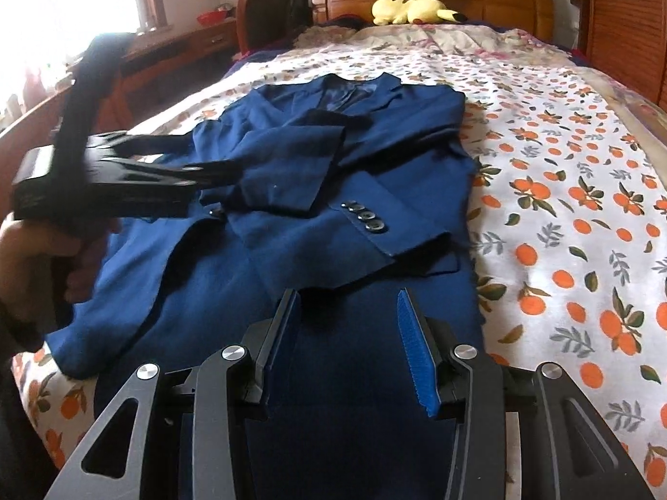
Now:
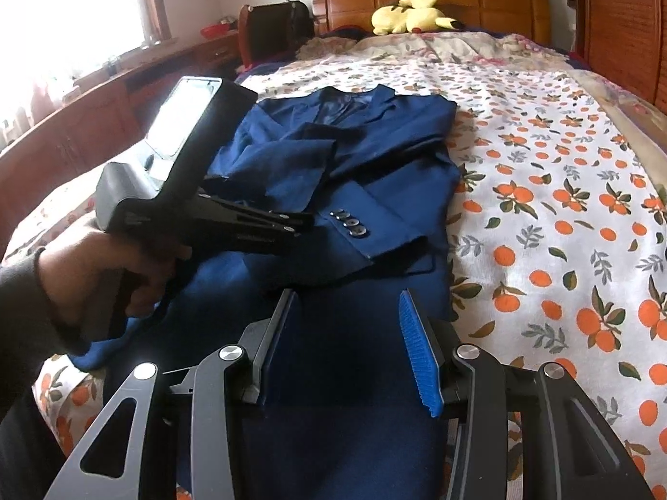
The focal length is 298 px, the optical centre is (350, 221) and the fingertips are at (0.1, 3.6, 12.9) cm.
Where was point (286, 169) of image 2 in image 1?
[292, 157]
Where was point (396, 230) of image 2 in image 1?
[416, 226]
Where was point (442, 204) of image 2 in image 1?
[462, 199]
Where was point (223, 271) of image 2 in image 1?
[227, 267]
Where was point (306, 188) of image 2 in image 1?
[314, 177]
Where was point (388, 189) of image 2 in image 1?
[402, 181]
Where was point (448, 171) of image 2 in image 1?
[464, 163]
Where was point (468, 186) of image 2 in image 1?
[485, 180]
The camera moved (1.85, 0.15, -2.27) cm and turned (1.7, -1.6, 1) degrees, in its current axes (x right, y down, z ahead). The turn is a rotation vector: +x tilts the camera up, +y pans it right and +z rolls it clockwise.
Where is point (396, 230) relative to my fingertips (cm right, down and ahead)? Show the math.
Same point in image 1: (416, 226)
Lens distortion: small
With the camera's turn undone = (416, 226) rotated by (-1.7, 1.6, -1) degrees = (425, 234)
Disparity in x = 425 − 396 = 29 px
Pixels from centre = 425 − 350 = 75 px
Depth = (focal length × move right − pixels from centre × move ahead) / disparity = (298 × 1.85 − 75 × (-2.27)) / 29 = (551.3 − (-170.25)) / 29 = 721.55 / 29 = 24.9 cm
Right of the camera = (x − centre x) × depth / focal length = (396 − 350) × 24.9 / 298 = 3.8 cm
Down from the camera = (y − centre y) × depth / focal length = (230 − 221) × 24.9 / 298 = 0.8 cm
From the fingertips = (right, down, depth) − fingertips = (3.8, 0.8, 24.9) − (0.1, 3.6, 12.9) = (3.7, -2.8, 12.0) cm
Between the fingers? no
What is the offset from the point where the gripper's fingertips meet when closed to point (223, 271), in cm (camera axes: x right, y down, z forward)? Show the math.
Same point in image 1: (227, 267)
Lens distortion: too large to triangulate
Estimated depth ≈ 23.2 cm
Right of the camera ≈ -10.7 cm
Down from the camera ≈ 4.2 cm
From the fingertips = (right, down, depth) − fingertips = (-10.7, 4.2, 23.2) − (0.1, 3.6, 12.9) = (-10.8, 0.6, 10.3) cm
Between the fingers? no
